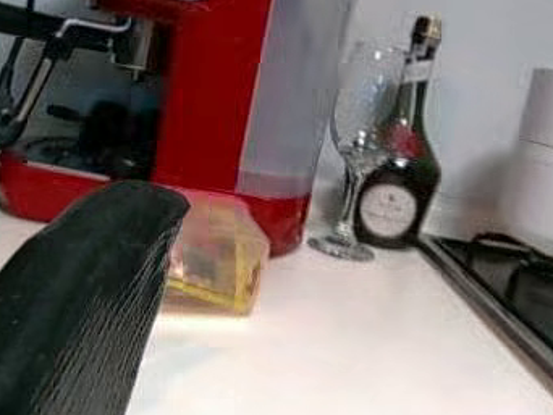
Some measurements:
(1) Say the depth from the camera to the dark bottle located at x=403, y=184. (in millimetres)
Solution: Maybe 663 millimetres.
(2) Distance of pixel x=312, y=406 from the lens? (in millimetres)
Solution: Estimated at 334 millimetres.
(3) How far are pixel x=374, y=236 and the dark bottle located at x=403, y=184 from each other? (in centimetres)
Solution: I get 6.2 centimetres.
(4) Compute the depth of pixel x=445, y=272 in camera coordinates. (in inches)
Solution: 25.2 inches.
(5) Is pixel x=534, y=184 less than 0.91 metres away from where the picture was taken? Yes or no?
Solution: yes
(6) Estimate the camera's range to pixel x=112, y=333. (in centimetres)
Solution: Roughly 7.7 centimetres from the viewpoint.
